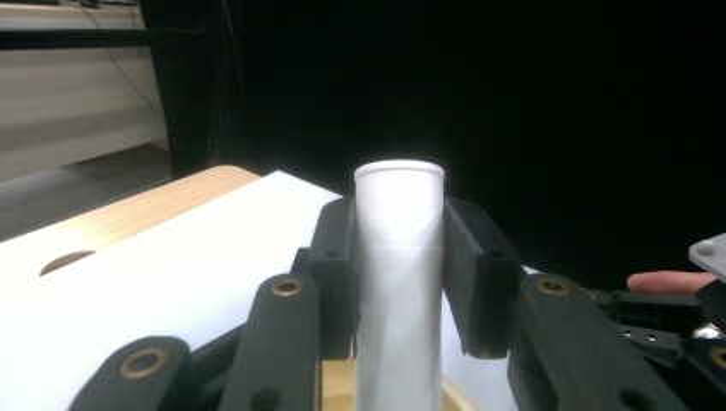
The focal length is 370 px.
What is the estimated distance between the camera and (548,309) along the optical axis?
6.4cm

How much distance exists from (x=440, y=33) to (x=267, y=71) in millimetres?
585

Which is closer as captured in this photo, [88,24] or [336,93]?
[336,93]

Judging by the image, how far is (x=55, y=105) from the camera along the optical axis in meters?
1.218

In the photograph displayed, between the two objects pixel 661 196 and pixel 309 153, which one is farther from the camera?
pixel 309 153

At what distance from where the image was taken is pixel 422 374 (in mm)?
93

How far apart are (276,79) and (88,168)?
3.865 feet

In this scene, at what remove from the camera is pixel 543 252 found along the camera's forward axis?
0.822 meters

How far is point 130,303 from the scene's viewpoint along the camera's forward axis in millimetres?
282

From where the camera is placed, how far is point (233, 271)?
0.327m

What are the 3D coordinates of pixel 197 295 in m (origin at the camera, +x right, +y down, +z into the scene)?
(-0.133, 0.072, 0.297)

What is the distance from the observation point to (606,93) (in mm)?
654

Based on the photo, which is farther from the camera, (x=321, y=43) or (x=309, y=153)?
(x=309, y=153)

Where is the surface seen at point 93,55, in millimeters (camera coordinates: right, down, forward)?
(-913, -508, 1247)

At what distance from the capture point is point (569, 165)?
729 millimetres

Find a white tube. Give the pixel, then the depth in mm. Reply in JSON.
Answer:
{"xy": [399, 283], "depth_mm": 93}

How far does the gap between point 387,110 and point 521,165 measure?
34.2cm

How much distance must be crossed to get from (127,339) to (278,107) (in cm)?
100.9
